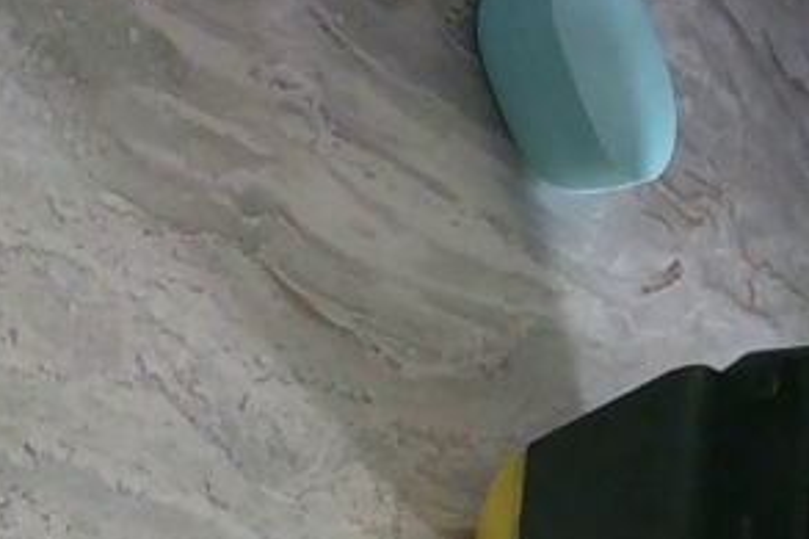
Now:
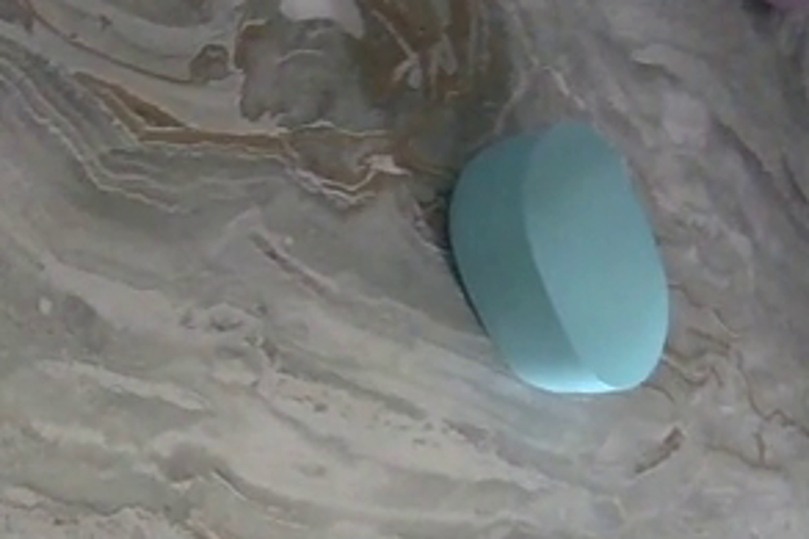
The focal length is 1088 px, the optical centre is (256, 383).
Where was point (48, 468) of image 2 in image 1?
[138, 181]
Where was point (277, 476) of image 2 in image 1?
[333, 230]
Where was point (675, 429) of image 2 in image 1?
[676, 260]
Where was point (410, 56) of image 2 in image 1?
out of view
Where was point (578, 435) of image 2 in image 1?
[592, 247]
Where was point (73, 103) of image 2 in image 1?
out of view
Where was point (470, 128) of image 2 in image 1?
out of view
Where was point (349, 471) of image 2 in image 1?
[395, 238]
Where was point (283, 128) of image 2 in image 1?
out of view
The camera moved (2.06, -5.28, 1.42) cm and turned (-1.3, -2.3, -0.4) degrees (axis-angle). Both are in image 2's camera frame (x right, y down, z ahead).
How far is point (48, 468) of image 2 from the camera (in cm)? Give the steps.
Match in image 1: (138, 181)
Lens distortion: small
With the camera's turn undone = (138, 181) rotated by (1.3, 2.3, 0.4) degrees = (183, 155)
Parallax in y = 155 − 468 = -313 px
Pixels from centre = 155 − 383 = -228 px
Depth = (focal length × move down − pixels from centre × move ahead) / parallax = (1088 × (-5.28) − (-228) × 1.42) / (-313) = (-5744.64 − (-323.76)) / (-313) = -5420.88 / (-313) = 17.3 cm
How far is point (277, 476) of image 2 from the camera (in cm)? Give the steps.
Match in image 1: (333, 230)
Lens distortion: small
With the camera's turn undone = (333, 230) rotated by (1.3, 2.3, 0.4) degrees = (379, 205)
Parallax in y = 205 − 476 = -271 px
Pixels from centre = 205 − 383 = -178 px
Depth = (focal length × move down − pixels from centre × move ahead) / parallax = (1088 × (-5.28) − (-178) × 1.42) / (-271) = (-5744.64 − (-252.76)) / (-271) = -5491.88 / (-271) = 20.3 cm
